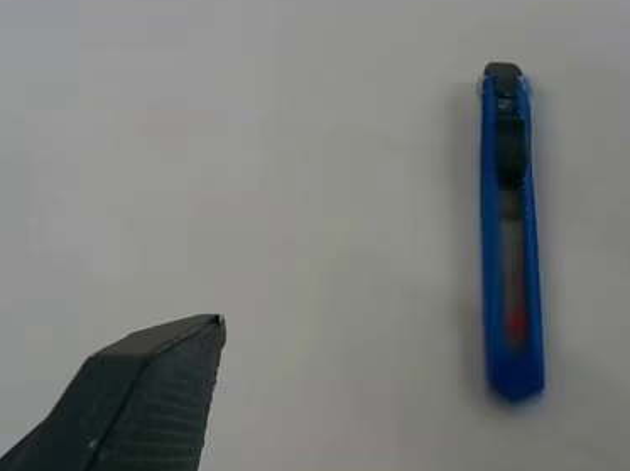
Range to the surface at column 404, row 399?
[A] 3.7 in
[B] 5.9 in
B
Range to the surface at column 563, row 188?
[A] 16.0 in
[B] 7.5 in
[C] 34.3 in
B
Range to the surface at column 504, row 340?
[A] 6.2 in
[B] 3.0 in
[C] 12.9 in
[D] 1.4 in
A
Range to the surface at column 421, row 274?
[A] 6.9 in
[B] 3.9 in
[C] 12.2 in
A
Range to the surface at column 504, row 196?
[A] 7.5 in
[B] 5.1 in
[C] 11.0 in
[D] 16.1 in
A
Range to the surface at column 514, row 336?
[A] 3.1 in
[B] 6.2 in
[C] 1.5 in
B
